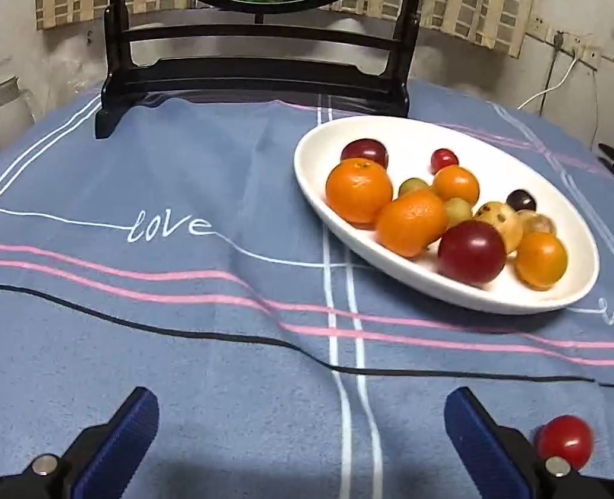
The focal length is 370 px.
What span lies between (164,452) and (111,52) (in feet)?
1.37

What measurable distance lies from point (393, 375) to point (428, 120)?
1.225ft

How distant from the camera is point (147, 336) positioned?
0.17 m

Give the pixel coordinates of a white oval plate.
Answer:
[568,290]

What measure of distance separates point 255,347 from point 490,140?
0.41 metres

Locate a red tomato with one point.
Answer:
(565,439)

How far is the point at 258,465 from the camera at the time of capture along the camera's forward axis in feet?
0.42

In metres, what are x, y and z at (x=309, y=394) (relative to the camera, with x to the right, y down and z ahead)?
(0.001, 0.064, 0.152)

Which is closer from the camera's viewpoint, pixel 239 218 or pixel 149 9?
pixel 239 218

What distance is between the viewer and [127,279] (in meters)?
0.19

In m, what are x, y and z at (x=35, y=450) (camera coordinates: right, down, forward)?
(-0.123, 0.087, 0.111)

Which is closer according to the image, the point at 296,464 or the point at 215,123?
the point at 296,464

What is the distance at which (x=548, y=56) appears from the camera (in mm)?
876

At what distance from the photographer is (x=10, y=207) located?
0.23 metres

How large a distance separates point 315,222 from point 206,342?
4.63 inches

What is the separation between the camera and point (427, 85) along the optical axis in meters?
0.57

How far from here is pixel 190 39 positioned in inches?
36.58

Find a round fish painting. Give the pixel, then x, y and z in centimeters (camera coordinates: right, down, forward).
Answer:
[259,82], at (-5.6, -20.2, 40.6)

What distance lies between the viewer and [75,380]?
14.2 cm

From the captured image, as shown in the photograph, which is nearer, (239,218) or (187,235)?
(187,235)
